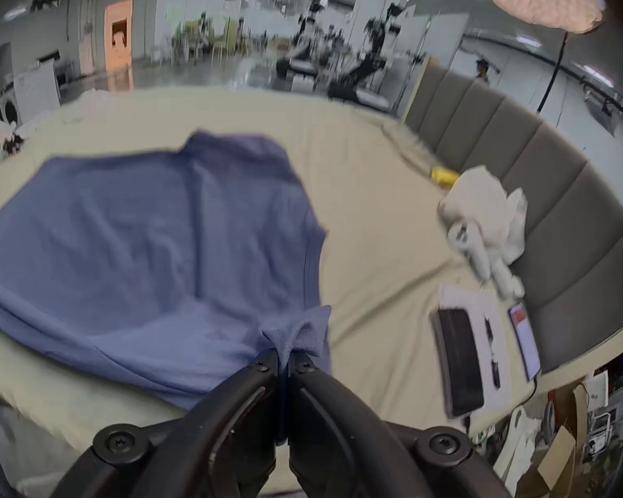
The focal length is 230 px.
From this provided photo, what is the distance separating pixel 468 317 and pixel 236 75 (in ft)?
14.331

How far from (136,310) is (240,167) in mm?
285

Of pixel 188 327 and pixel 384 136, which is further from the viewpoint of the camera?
pixel 384 136

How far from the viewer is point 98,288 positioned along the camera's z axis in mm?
184

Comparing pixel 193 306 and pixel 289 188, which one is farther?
pixel 289 188

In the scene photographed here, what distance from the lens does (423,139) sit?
79.7cm

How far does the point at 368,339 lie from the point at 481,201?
0.407 meters

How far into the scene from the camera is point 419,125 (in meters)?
0.817

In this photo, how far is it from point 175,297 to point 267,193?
0.219 meters

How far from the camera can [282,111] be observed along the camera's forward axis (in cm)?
64.7

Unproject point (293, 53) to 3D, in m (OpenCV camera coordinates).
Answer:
(-0.197, -3.265, 2.883)

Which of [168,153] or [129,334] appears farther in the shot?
[168,153]

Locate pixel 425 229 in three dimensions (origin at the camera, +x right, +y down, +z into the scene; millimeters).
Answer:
(225, -39, 418)

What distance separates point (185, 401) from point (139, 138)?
1.825 ft

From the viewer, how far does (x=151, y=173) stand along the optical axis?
32.5 cm

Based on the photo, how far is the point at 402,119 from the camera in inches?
37.42

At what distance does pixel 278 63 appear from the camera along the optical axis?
9.797ft

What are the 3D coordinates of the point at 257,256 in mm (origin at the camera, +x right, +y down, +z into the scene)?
(-68, 9, 279)

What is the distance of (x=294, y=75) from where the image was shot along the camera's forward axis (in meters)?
2.976

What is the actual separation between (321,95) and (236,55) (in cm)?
375.0

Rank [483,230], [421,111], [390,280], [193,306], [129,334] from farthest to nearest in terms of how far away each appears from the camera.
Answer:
[421,111]
[483,230]
[390,280]
[193,306]
[129,334]

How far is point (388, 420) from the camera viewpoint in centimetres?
19.1

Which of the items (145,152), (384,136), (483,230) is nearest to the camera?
(145,152)
